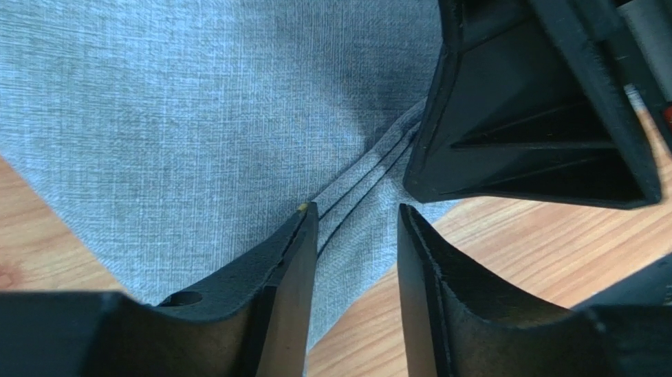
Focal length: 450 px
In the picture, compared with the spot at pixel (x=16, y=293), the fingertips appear higher.
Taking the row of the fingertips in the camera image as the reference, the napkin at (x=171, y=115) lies above it.
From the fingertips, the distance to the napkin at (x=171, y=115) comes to 3 in.
